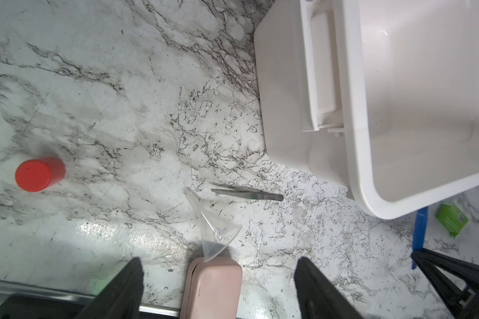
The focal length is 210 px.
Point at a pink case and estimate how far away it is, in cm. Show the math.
Location: (214, 279)
Edge pixels: (184, 292), (238, 301)
Apparent span = sqrt((238 - 184)^2 + (301 - 292)^2) = 55 px
Real span ≈ 7.3 cm
Distance from the camera = focal length * real span / apparent span = 210 * 7.3 / 55 = 27.9 cm
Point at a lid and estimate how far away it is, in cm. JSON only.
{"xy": [32, 174], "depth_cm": 19.9}
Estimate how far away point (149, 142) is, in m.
0.27
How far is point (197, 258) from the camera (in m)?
0.28
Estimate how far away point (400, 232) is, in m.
0.42
